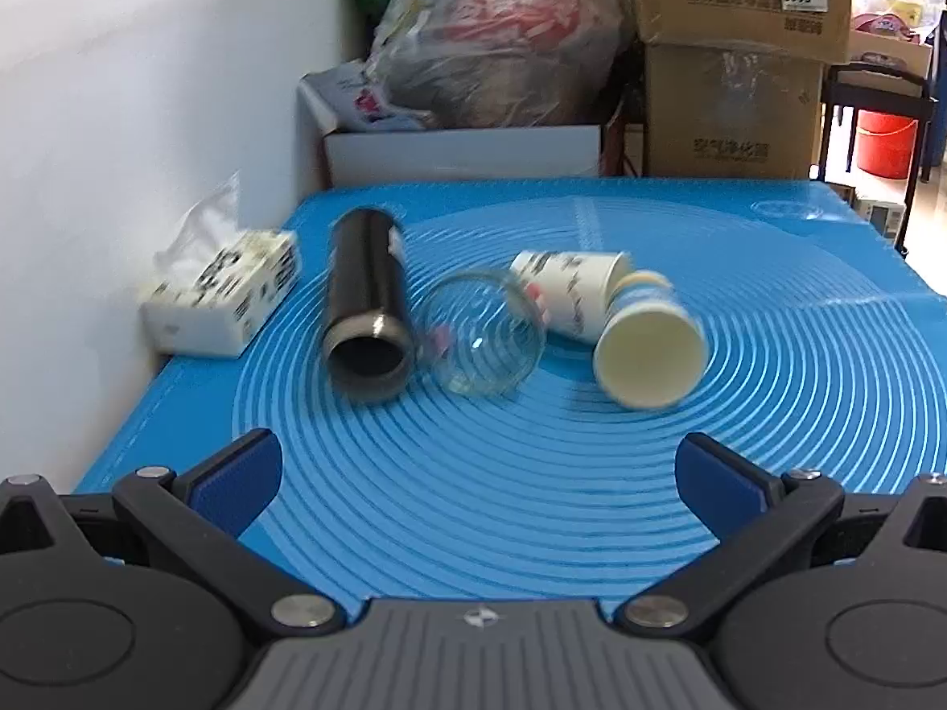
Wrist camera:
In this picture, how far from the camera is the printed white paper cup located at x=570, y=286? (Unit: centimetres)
41 cm
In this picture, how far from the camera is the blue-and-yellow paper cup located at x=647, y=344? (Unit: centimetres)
36 cm
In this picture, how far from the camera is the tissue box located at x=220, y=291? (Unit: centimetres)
44 cm
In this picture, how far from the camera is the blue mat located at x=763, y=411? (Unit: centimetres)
36 cm
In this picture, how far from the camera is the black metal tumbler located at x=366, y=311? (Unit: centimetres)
38 cm
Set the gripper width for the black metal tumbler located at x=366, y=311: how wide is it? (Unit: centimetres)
6 cm
